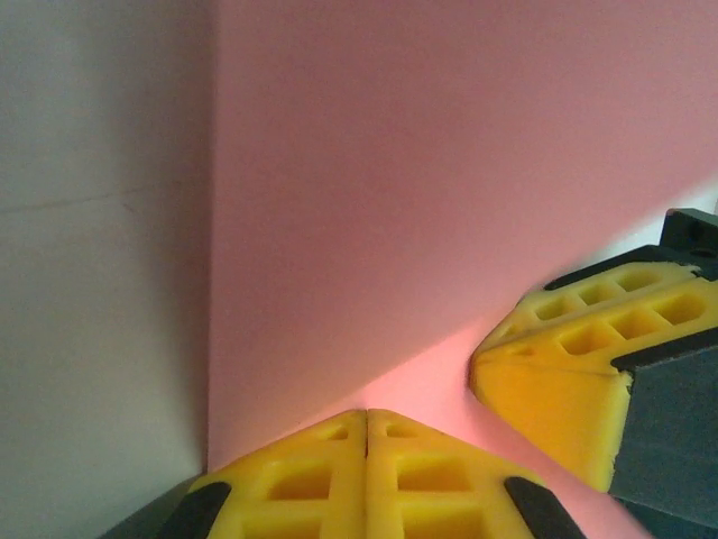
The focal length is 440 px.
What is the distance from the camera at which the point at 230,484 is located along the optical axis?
64mm

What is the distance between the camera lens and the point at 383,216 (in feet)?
0.278

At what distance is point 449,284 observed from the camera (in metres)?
0.108

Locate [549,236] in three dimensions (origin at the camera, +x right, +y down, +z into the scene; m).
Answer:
(0.063, -0.011, 0.145)

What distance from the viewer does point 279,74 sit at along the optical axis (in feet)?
0.203

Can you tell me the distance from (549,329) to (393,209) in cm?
6.3

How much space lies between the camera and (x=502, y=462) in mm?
69

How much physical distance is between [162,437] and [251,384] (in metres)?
0.015

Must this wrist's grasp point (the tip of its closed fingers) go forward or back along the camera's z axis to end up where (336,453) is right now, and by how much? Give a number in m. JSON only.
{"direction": "back", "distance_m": 0.021}

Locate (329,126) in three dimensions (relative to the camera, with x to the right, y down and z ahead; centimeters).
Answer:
(-0.5, -2.3, 7.0)

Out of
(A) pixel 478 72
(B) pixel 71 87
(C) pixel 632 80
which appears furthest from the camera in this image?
(C) pixel 632 80

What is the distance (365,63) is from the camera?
73 mm

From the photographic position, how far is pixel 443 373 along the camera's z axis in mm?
117

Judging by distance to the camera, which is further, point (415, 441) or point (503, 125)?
point (503, 125)

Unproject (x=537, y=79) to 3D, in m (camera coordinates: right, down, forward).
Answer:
(0.047, -0.050, 0.115)

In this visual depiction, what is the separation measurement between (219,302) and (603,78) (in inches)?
5.80

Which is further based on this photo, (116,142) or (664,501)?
(664,501)

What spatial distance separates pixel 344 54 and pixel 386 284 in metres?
0.043

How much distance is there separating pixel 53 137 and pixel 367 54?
0.048 metres

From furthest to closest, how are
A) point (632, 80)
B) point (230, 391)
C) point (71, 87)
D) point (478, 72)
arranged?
point (632, 80) > point (478, 72) > point (230, 391) > point (71, 87)

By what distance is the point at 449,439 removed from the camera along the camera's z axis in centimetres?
7.6

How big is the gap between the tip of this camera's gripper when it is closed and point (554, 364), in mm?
50

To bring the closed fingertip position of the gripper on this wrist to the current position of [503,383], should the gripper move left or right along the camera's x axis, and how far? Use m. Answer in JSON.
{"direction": "right", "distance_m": 0.037}

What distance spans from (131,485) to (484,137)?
9.6 centimetres

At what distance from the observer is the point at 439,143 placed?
9.2cm

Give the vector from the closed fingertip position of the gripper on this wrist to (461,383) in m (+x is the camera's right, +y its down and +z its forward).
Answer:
(0.028, -0.002, 0.033)

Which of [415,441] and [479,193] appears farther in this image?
[479,193]
